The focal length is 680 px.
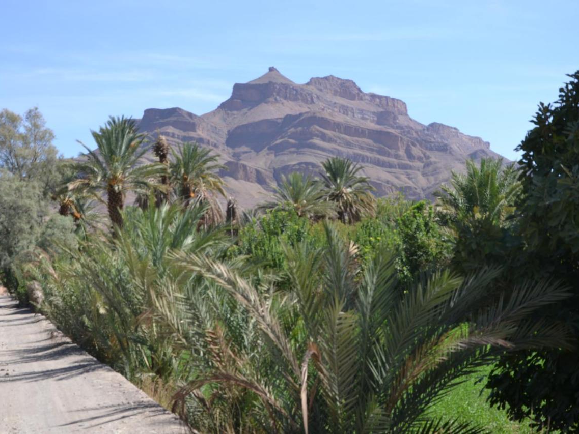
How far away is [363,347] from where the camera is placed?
507cm

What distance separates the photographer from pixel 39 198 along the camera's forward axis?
44.3 m

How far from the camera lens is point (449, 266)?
5960mm

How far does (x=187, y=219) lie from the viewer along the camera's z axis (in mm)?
12022

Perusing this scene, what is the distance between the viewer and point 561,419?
5.37 meters

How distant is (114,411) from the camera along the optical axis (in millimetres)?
7651

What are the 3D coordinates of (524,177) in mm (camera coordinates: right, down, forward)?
(2008, -335, 5771)

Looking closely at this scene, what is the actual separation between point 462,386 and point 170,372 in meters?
4.92

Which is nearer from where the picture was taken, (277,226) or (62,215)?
(277,226)

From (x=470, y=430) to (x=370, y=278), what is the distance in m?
1.33

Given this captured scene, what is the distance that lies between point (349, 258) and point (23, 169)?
5622 centimetres

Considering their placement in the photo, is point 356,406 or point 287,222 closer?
point 356,406

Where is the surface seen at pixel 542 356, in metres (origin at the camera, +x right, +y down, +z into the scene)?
(2.05, 1.14, 5.49)

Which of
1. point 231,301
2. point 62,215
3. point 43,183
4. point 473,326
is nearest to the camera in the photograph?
point 473,326

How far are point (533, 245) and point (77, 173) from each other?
3583 centimetres

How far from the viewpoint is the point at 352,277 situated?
19.4ft

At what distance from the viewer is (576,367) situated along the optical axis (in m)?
5.15

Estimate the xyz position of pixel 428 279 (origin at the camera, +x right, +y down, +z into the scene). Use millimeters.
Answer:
(1019, 461, 4977)

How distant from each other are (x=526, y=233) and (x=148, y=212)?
24.8 ft

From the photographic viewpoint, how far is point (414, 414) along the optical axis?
4985 millimetres

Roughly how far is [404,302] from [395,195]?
3536 cm

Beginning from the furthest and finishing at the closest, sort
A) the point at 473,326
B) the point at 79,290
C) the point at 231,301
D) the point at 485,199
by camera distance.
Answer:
1. the point at 485,199
2. the point at 79,290
3. the point at 231,301
4. the point at 473,326

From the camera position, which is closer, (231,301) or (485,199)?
(231,301)
